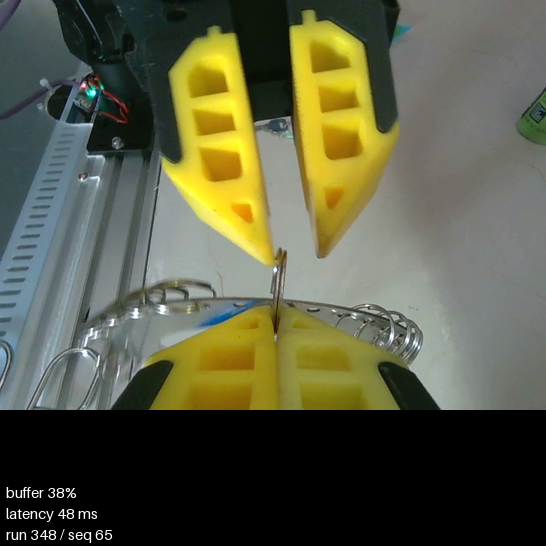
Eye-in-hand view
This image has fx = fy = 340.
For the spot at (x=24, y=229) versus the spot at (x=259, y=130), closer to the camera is the spot at (x=24, y=229).
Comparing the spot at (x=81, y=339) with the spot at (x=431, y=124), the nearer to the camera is the spot at (x=81, y=339).
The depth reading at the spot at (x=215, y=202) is 8.9 centimetres.
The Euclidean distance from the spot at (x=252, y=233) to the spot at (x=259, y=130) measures 31.7 centimetres.
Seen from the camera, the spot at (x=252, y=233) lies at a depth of 8.9 centimetres.
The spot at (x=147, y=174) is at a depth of 35.5 centimetres.
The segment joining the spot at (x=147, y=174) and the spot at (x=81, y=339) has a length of 16.7 centimetres.
